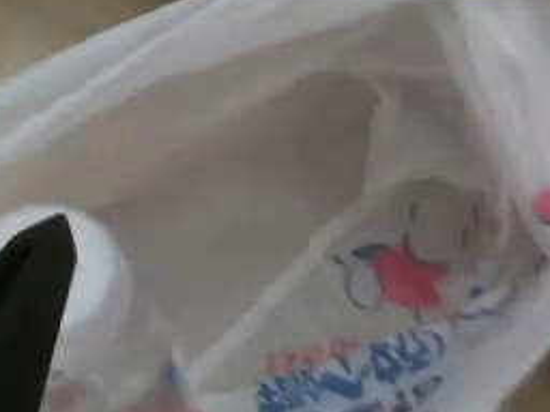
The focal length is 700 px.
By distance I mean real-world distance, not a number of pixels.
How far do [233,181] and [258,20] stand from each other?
0.405 feet

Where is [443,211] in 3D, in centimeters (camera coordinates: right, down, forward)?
(9.2, 0.3, 37.9)

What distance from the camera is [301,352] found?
355 mm

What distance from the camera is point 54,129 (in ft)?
0.933

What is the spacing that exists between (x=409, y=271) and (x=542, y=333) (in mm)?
119

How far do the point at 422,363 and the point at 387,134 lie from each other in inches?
5.60

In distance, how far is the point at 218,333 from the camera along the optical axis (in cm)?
36.2

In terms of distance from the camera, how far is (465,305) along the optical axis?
0.353m

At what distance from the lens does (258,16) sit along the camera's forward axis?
0.299 m

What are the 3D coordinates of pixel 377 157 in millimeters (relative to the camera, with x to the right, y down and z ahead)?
(61, -28, 416)

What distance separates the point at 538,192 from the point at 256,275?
5.93 inches

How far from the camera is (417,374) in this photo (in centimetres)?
34.4

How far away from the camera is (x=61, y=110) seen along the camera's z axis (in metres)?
0.281

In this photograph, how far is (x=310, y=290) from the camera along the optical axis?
0.374 metres

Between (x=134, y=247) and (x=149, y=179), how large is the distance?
0.131ft

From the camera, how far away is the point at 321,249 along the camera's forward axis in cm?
38.7

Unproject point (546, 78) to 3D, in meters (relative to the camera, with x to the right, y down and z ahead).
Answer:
(0.112, -0.052, 0.290)
